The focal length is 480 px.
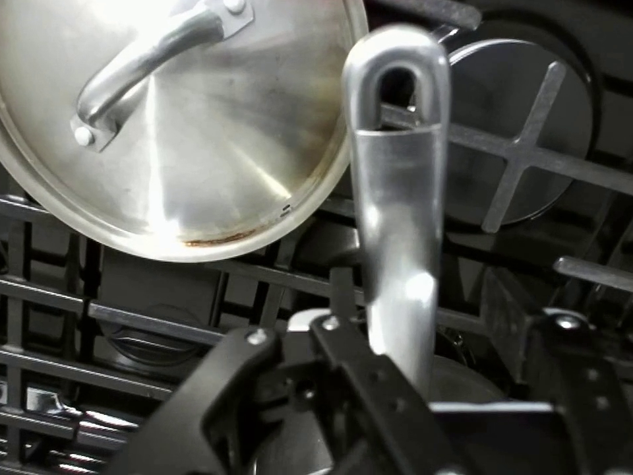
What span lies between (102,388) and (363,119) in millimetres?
291

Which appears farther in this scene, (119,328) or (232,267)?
(119,328)

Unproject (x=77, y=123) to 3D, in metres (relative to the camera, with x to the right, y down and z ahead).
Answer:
(-0.113, -0.054, 0.233)

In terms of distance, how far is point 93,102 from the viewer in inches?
7.52

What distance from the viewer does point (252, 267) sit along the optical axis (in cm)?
27.2

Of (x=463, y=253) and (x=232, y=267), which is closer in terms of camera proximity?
(x=232, y=267)

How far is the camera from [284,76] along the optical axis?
22.8 cm

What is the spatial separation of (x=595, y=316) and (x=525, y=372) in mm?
222

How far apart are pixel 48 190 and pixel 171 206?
63 millimetres

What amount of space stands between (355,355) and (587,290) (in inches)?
10.34

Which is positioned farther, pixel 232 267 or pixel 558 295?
pixel 558 295

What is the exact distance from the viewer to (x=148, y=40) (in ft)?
0.60

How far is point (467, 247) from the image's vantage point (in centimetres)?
30.3

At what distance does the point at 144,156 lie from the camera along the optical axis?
0.800 ft

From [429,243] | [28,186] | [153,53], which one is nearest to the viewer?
[429,243]

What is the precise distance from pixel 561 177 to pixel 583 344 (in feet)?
0.60

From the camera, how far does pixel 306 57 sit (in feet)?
0.74

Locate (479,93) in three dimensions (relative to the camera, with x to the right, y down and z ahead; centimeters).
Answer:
(8.7, -7.7, 25.7)

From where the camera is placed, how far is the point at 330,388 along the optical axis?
109mm

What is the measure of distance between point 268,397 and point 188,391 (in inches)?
0.88

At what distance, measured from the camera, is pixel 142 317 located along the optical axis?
0.29 metres

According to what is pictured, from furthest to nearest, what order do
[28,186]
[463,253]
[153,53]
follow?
[463,253] → [28,186] → [153,53]

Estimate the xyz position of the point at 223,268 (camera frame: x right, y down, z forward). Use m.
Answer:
(-0.052, 0.018, 0.271)
